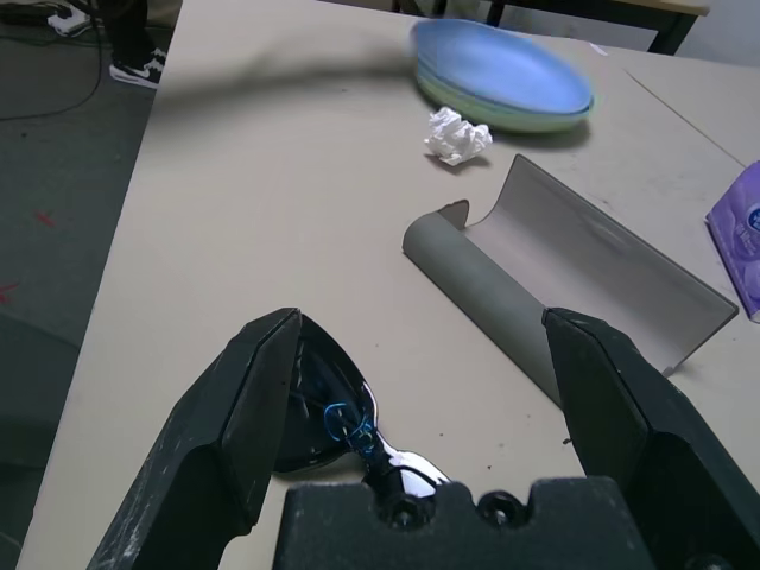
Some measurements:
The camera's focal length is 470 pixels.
The tissue at x=455, y=141 — how wide is it in reality? No need to be exact. Write numbers in words.
Five centimetres
How far back from the lens is the tissue at x=455, y=141? No need to be exact. Write numbers in words.
Thirty-six centimetres
